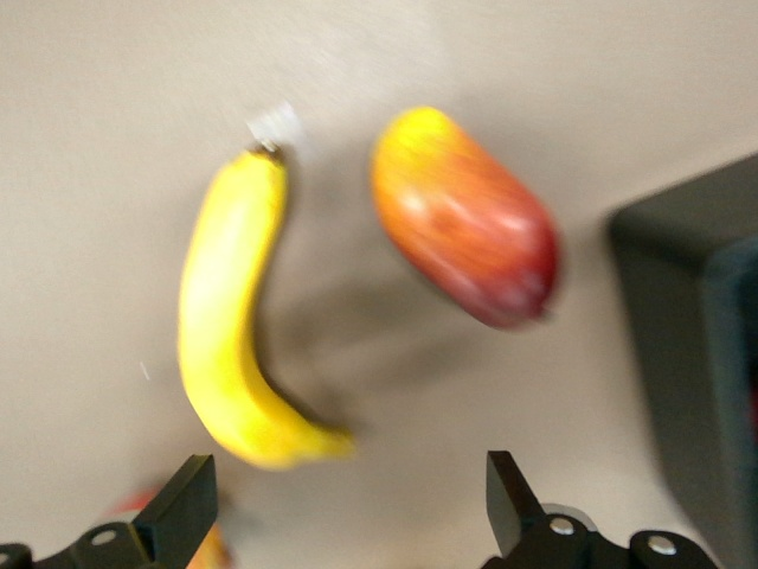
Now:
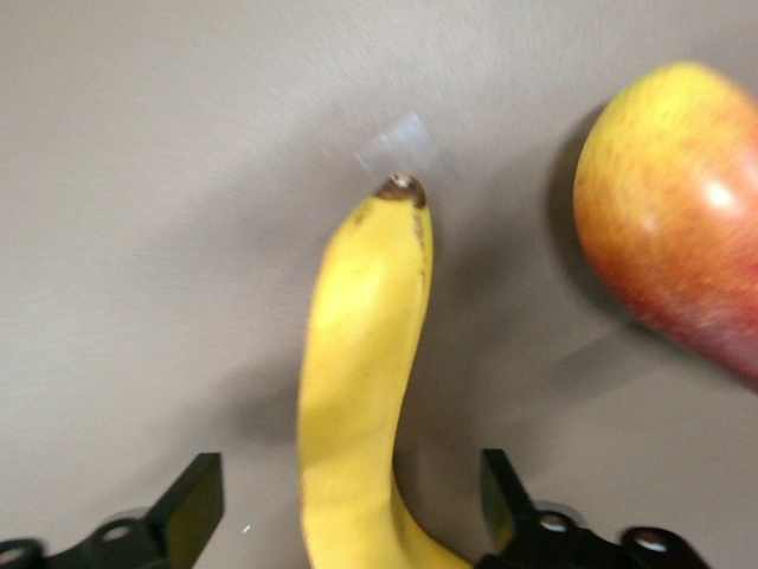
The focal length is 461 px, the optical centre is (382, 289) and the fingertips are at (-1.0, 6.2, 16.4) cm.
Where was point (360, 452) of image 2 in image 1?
[220, 301]
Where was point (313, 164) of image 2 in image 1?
[217, 123]
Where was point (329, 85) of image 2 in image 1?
[233, 73]
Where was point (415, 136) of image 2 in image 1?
[286, 117]
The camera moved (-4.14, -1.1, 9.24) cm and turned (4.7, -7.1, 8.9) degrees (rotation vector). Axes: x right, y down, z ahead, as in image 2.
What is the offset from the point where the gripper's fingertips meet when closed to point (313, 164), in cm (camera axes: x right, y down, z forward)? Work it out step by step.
Same point in image 1: (217, 123)
Lens distortion: small
Without the rotation = (217, 123) rotated by (-4.7, 7.1, -8.9) degrees = (263, 191)
Disparity in x = 263 - 313 = -50 px
Pixels from centre = 263 - 382 = -119 px
Depth = (focal length × move right - pixels from centre × move ahead) / disparity = (461 × (-4.14) - (-119) × 9.24) / (-50) = (-1908.54 - (-1099.56)) / (-50) = -808.98 / (-50) = 16.2 cm
Right of the camera = (x - centre x) × depth / focal length = (313 - 382) × 16.2 / 461 = -2.4 cm
Down from the camera = (y - centre y) × depth / focal length = (164 - 289) × 16.2 / 461 = -4.4 cm
Offset = (right, down, depth) - fingertips = (-2.4, -4.4, 16.2) - (-1.0, 6.2, 16.4) = (-1.4, -10.6, -0.2) cm
Between the fingers? no
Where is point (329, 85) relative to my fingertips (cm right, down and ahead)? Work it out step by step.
Same point in image 1: (233, 73)
Lens distortion: small
Without the rotation = (233, 73) rotated by (-4.7, 7.1, -8.9) degrees = (271, 143)
Disparity in x = 271 - 329 = -58 px
Pixels from centre = 271 - 382 = -111 px
Depth = (focal length × move right - pixels from centre × move ahead) / disparity = (461 × (-4.14) - (-111) × 9.24) / (-58) = (-1908.54 - (-1025.64)) / (-58) = -882.9 / (-58) = 15.2 cm
Right of the camera = (x - centre x) × depth / focal length = (329 - 382) × 15.2 / 461 = -1.7 cm
Down from the camera = (y - centre y) × depth / focal length = (85 - 289) × 15.2 / 461 = -6.7 cm
Offset = (right, down, depth) - fingertips = (-1.7, -6.7, 15.2) - (-1.0, 6.2, 16.4) = (-0.7, -12.9, -1.2) cm
Between the fingers? no
